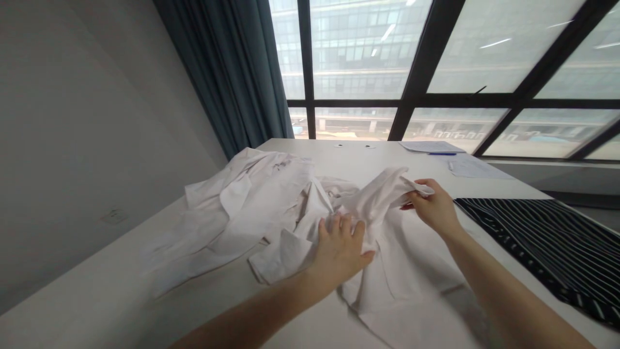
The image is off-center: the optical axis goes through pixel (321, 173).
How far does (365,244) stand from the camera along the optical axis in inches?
11.89

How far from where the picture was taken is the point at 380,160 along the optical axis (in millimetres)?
760

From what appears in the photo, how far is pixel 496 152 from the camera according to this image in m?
1.57

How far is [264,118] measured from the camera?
1.27 meters

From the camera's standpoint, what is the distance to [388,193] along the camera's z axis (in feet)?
0.95

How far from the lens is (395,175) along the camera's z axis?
0.28m

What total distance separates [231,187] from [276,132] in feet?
3.39

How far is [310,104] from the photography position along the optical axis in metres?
1.28

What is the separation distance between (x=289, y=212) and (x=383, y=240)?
0.24m

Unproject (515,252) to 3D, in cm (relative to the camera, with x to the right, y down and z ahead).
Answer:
(40.4, 21.7, 31.5)

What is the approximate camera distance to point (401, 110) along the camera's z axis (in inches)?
49.48

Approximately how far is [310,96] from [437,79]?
950mm

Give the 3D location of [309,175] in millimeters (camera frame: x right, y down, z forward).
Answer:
(-42, 4, 500)

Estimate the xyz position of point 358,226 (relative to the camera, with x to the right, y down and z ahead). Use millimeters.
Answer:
(69, 133, 289)

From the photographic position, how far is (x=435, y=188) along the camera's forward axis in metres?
0.27
